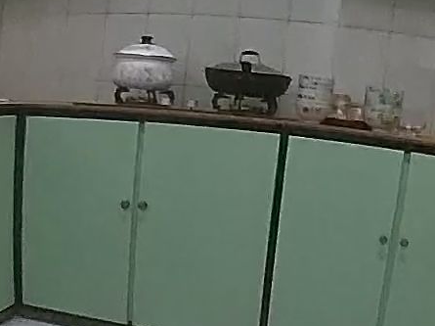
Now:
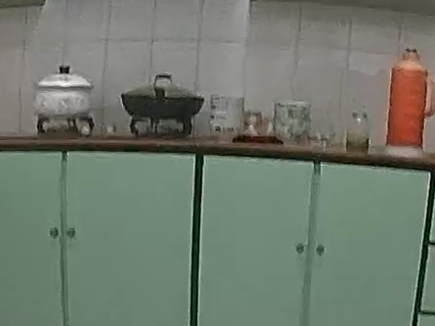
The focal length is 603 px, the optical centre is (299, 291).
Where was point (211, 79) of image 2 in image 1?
[299, 59]
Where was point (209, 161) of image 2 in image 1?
[295, 141]
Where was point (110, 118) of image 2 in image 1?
[192, 93]
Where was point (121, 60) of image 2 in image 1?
[206, 34]
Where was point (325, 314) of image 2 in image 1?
[403, 312]
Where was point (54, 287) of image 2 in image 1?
[121, 261]
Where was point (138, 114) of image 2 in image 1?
[221, 89]
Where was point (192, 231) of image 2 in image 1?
[270, 213]
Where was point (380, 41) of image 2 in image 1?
out of view
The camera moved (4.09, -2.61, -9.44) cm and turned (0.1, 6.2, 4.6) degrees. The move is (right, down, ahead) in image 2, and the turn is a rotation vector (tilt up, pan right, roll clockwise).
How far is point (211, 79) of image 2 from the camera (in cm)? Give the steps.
Same point in image 1: (299, 59)
Lens distortion: too large to triangulate
Depth by eye: about 228.3 cm
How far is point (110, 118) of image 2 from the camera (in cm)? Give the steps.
Same point in image 1: (192, 93)
Lens distortion: too large to triangulate
Depth by eye: about 233.4 cm
